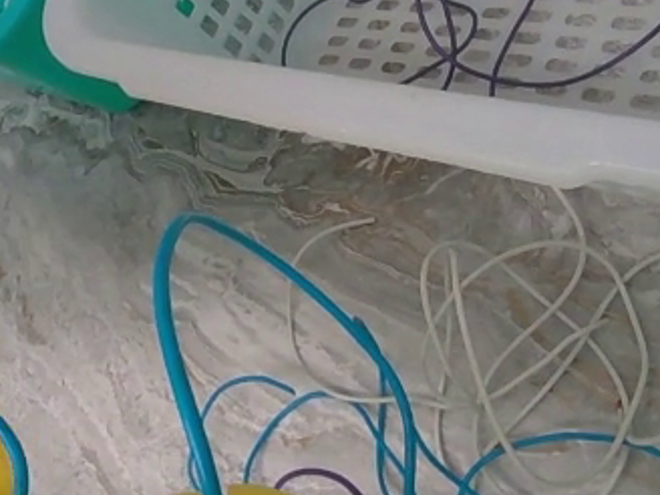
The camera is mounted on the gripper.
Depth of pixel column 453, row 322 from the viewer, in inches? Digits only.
10.8
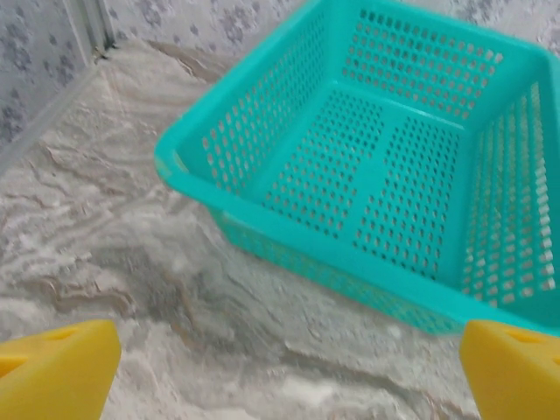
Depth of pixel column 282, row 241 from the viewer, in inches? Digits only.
7.0
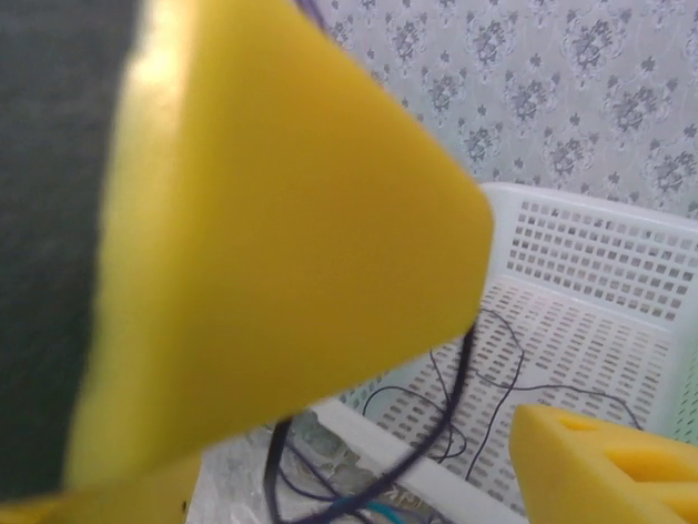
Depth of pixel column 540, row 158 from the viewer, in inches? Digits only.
22.3
